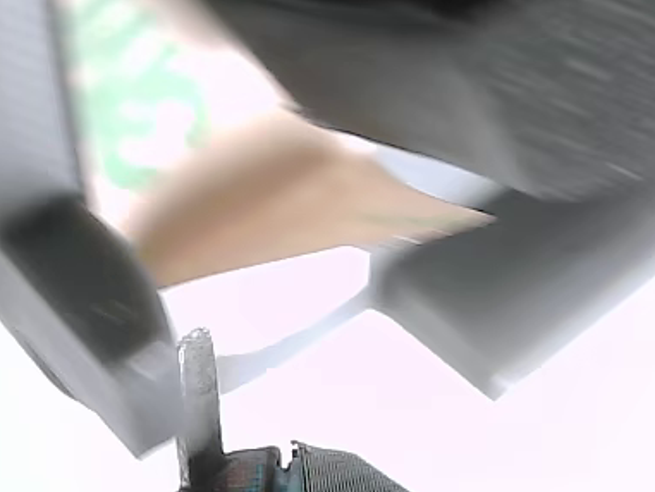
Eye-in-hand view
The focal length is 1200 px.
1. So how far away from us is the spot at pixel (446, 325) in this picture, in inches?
About 5.4in
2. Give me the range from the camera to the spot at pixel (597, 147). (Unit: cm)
About 8.3cm
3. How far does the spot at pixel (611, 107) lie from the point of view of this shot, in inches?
About 3.0in
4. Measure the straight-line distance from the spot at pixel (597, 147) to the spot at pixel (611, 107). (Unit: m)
About 0.006m
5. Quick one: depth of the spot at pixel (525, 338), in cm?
About 13.6cm
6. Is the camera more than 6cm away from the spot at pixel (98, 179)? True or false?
True
